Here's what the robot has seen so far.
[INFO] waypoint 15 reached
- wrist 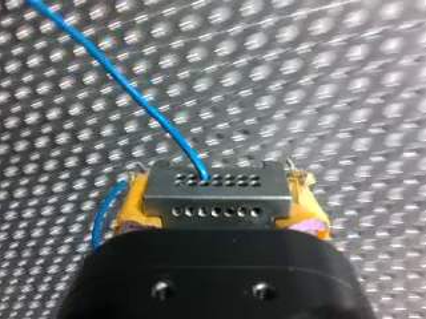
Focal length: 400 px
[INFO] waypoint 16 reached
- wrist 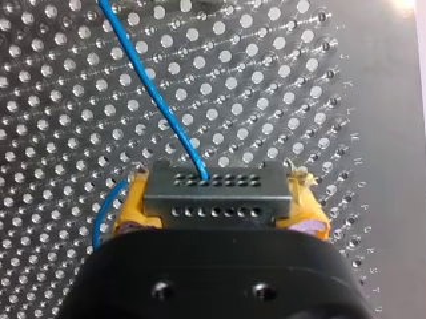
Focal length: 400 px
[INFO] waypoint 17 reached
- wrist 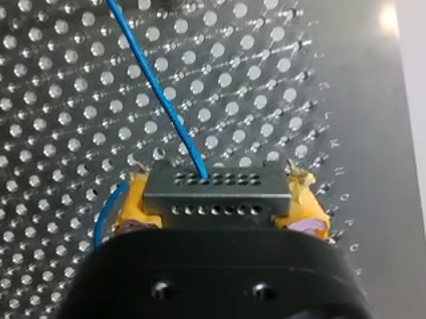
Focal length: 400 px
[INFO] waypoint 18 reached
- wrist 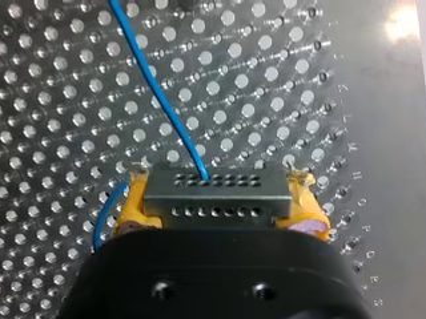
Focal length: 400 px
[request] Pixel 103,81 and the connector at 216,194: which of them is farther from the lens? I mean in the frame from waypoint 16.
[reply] pixel 103,81
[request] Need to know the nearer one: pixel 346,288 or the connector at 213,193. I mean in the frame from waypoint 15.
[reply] pixel 346,288
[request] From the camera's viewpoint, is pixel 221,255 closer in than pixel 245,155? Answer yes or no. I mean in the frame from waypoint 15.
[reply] yes
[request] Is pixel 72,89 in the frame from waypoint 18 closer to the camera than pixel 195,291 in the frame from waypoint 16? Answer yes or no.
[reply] no
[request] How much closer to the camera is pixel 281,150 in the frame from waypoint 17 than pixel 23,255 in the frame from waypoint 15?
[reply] 9.4cm
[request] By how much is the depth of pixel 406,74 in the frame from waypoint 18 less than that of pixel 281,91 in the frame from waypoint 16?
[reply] 4.6cm
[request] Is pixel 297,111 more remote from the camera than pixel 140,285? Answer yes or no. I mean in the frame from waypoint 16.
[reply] yes
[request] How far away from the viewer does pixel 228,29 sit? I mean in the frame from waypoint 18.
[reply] 26.1cm
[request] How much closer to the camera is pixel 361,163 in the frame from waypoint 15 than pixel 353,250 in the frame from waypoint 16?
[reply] 5.9cm
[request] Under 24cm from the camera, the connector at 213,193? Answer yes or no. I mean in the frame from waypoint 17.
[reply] yes
